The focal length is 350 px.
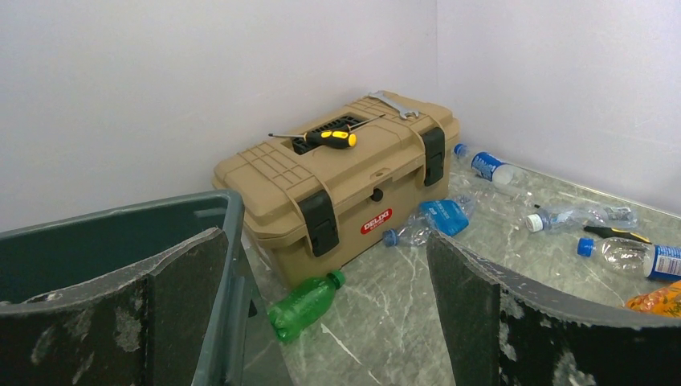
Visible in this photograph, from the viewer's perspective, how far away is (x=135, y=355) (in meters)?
0.084

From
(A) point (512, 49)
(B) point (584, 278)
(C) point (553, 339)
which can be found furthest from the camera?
(A) point (512, 49)

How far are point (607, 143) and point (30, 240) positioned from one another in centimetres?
93.3

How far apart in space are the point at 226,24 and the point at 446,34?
0.560 m

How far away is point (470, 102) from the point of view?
3.001ft

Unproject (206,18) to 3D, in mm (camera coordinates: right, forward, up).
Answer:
(-216, 558, 286)

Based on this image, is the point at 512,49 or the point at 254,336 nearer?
the point at 254,336

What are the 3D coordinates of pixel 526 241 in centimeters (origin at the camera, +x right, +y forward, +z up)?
(35.0, 64.5, -8.7)

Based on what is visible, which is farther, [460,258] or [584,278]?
[584,278]

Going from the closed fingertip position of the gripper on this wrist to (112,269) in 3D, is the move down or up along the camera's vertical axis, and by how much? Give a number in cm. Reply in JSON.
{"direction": "down", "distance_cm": 5.5}

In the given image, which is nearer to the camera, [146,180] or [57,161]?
[57,161]

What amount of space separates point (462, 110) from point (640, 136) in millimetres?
396

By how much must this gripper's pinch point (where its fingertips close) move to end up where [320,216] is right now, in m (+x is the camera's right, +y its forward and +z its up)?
(-0.024, 0.381, -0.015)

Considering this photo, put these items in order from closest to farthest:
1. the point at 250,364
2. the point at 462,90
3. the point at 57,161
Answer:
the point at 250,364, the point at 57,161, the point at 462,90

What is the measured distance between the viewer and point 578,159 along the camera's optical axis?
30.26 inches

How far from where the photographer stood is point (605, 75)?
0.654 meters

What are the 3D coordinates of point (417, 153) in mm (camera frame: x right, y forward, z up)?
(137, 614, 74)

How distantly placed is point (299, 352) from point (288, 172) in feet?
0.936

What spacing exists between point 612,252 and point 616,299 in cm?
9.5

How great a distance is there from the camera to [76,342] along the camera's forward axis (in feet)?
0.212

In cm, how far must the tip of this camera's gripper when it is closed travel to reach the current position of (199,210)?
19.6

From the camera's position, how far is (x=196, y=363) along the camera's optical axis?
11.9cm

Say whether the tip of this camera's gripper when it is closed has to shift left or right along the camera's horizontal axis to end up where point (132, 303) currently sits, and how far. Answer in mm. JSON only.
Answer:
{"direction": "left", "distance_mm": 43}

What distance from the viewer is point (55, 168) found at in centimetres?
50.9

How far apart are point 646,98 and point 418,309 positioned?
56.4 centimetres

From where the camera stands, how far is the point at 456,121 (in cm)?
66.7

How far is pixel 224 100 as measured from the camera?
0.625 m
